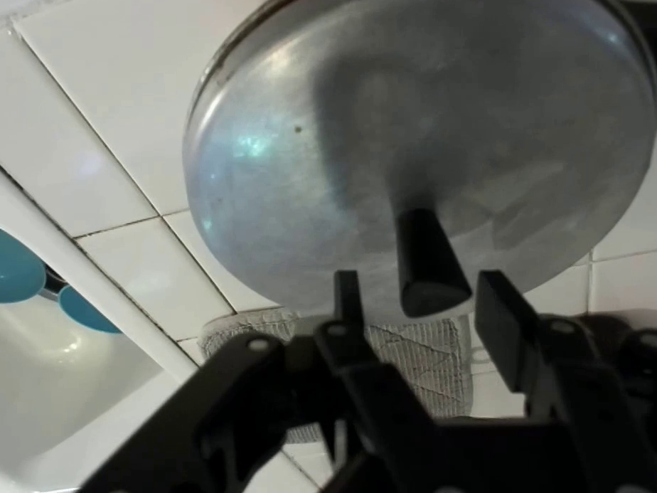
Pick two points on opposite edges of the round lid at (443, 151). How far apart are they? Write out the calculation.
True size ≈ 14.9 cm
Edges: (183, 151), (650, 151)
Size in pixels = 650 - 183 = 467 px
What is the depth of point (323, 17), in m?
0.131
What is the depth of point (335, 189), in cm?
17.0
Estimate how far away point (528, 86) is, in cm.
14.4
